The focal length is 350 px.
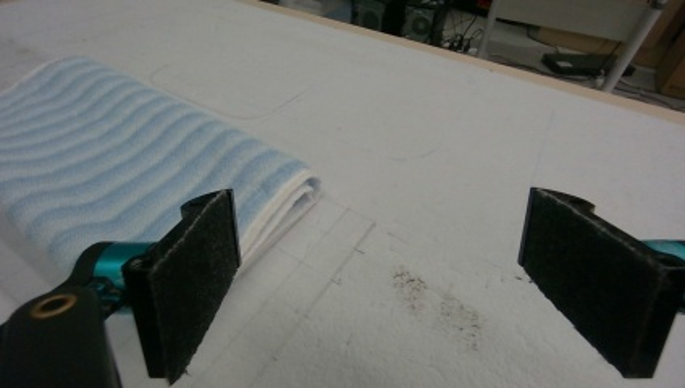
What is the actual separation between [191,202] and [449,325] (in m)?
0.133

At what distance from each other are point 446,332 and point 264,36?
1.282 ft

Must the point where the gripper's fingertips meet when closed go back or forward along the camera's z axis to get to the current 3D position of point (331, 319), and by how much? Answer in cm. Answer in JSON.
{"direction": "forward", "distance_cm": 5.5}

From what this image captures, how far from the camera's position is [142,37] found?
16.04 inches

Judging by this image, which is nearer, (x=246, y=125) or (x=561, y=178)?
(x=561, y=178)

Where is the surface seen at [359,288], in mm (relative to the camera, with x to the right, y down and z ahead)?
(9, 48, 180)

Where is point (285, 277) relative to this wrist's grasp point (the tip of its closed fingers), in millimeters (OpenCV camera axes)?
(-38, 35, 70)

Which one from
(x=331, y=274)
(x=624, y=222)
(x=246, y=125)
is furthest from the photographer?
(x=246, y=125)

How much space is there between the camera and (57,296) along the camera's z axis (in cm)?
5.9

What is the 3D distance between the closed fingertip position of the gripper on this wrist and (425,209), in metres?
0.118

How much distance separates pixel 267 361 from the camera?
152 millimetres

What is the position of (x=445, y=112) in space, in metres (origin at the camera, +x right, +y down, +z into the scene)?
(0.091, -0.073, 0.308)

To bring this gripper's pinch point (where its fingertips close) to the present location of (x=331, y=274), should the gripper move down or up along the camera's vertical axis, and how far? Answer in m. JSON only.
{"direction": "down", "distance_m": 0.033}

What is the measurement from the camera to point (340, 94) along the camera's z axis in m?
0.323

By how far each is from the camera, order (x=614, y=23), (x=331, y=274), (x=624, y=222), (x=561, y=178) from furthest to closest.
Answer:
(x=614, y=23), (x=561, y=178), (x=624, y=222), (x=331, y=274)

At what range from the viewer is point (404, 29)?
5.238ft

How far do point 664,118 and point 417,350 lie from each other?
333 mm

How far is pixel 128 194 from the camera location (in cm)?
20.6

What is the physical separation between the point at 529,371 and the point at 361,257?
0.304 ft

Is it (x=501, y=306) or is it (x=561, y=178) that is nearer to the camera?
(x=501, y=306)

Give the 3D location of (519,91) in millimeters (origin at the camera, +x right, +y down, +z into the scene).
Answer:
(175, -102, 342)

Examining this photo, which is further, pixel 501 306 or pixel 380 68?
pixel 380 68

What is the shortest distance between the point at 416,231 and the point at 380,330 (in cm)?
6.6

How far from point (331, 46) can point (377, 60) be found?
62 millimetres

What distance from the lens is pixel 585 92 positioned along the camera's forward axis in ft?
1.136

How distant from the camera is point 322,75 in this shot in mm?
351

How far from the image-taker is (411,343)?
16.0 centimetres
